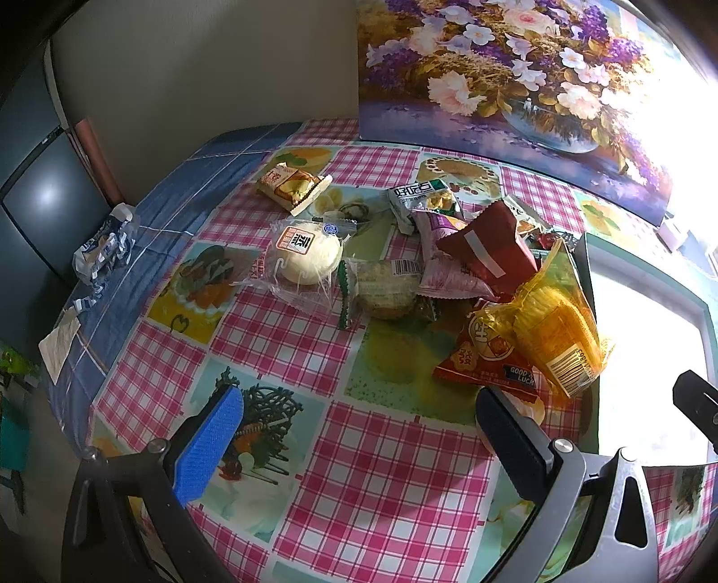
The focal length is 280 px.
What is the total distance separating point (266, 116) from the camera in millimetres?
512

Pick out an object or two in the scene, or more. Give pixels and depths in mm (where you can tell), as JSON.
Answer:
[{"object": "crumpled blue-white wrapper", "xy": [106, 247]}, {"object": "yellow-wrapped cake", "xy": [557, 337], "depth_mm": 122}, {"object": "dark red pack", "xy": [489, 247], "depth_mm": 168}, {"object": "round cake", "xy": [386, 287], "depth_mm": 212}, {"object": "white bun", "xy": [305, 260], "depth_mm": 210}, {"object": "dark screen", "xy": [45, 202]}]

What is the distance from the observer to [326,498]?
0.494ft

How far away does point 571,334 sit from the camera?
0.389 ft

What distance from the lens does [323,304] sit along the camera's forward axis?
23.4 cm

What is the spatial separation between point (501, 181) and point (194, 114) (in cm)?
79.1

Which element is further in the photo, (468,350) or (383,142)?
(383,142)

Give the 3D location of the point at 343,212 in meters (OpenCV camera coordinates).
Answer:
(-0.017, -0.109, 0.301)

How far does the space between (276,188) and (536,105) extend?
39.7cm

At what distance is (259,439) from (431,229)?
8.46 inches

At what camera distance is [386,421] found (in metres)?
0.178

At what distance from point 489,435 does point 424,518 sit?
0.099m

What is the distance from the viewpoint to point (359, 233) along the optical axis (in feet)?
0.914

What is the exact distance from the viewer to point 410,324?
8.52 inches

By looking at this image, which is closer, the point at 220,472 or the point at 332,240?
the point at 220,472

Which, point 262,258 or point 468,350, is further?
point 262,258

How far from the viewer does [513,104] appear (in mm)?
275

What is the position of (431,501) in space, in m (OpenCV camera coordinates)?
(0.048, 0.127, 0.143)
